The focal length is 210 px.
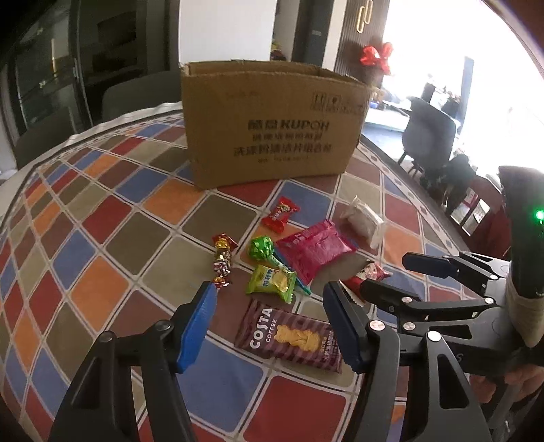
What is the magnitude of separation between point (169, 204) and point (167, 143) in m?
0.181

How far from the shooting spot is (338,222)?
249 millimetres

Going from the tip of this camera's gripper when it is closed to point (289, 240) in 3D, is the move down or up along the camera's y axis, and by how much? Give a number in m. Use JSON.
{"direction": "up", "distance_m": 0.025}

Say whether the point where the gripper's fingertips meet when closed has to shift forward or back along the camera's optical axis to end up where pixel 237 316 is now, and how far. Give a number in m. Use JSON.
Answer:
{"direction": "forward", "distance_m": 0.039}

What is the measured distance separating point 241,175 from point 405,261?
216mm

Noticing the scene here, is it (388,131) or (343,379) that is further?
(388,131)

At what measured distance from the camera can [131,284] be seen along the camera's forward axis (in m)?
0.172

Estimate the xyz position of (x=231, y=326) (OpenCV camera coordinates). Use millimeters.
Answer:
(-32, 81, 163)

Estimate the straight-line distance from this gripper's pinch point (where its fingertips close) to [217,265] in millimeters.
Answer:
67

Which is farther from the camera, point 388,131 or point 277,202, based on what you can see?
point 388,131

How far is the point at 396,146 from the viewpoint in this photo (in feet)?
7.337

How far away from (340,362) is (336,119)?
262 mm

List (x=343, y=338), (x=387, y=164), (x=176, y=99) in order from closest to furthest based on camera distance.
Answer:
1. (x=343, y=338)
2. (x=387, y=164)
3. (x=176, y=99)

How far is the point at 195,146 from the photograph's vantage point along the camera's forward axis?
20.4 cm

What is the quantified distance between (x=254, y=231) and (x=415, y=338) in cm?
18.8

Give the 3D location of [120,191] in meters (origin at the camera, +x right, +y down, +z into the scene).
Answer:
(-0.222, -0.059, 0.250)

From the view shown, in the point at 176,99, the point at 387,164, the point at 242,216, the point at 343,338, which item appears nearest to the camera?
the point at 343,338

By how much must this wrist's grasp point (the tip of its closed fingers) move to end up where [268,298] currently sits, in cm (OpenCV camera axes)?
(-0.1, 2.6, 5.2)

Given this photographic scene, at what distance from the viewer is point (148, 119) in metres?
0.430

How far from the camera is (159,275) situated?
18.3 cm

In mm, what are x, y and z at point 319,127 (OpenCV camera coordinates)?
(62, -127, 229)

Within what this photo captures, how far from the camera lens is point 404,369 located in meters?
0.136

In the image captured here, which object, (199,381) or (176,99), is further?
(176,99)

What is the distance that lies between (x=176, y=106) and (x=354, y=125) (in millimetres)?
504

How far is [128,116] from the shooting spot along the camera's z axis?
0.451m

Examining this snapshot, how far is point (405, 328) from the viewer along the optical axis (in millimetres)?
79

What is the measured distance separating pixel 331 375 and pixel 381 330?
0.367 feet
